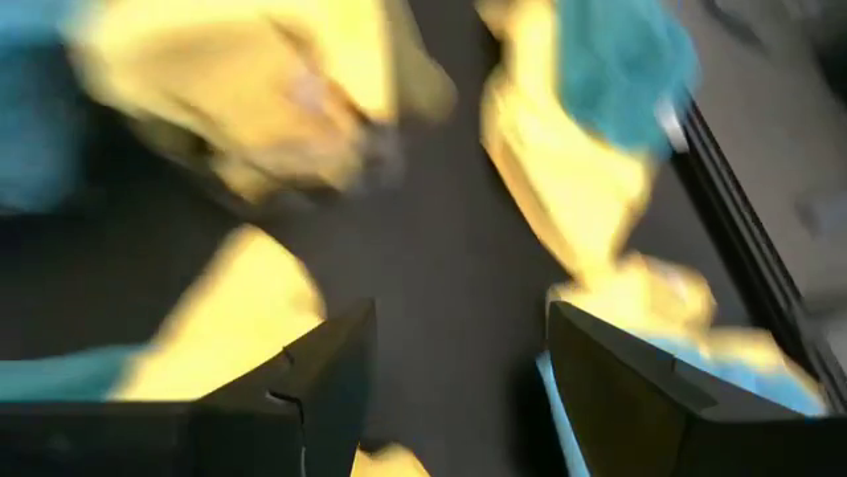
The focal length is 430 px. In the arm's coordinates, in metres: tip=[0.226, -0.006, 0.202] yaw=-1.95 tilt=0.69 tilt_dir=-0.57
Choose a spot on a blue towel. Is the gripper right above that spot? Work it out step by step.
Blue towel: pixel (627, 54)
Spot straight below the gripper: (391, 357)
Error right in the picture ≈ 0.211 m
Error up in the picture ≈ 0.273 m
Picture right, in the arm's axes = (cos(yaw), sin(yaw)) = (cos(-1.95), sin(-1.95)) = (-0.370, -0.929)
Picture up, in the arm's axes = (-sin(yaw), cos(yaw)) = (0.929, -0.370)
Move = error right * picture right + error up * picture up = 0.211 * (-0.370, -0.929) + 0.273 * (0.929, -0.370) = (0.176, -0.297) m
Target = tip + move = (0.226, -0.006) + (0.176, -0.297) = (0.402, -0.303) m
Distance to move = sqrt(0.176^2 + (-0.297)^2) = 0.345 m
Lined up (within 0.02 m)? 0.345 >= 0.02, so no
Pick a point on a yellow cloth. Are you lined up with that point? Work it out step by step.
Yellow cloth: pixel (577, 184)
Spot straight below the gripper: (391, 357)
Error right in the picture ≈ 0.153 m
Error up in the picture ≈ 0.143 m
Picture right, in the arm's axes = (cos(yaw), sin(yaw)) = (cos(-1.95), sin(-1.95)) = (-0.370, -0.929)
Picture up, in the arm's axes = (-sin(yaw), cos(yaw)) = (0.929, -0.370)
Move = error right * picture right + error up * picture up = 0.153 * (-0.370, -0.929) + 0.143 * (0.929, -0.370) = (0.076, -0.195) m
Target = tip + move = (0.226, -0.006) + (0.076, -0.195) = (0.302, -0.201) m
Distance to move = sqrt(0.076^2 + (-0.195)^2) = 0.209 m
Lined up (within 0.02 m)? 0.209 >= 0.02, so no
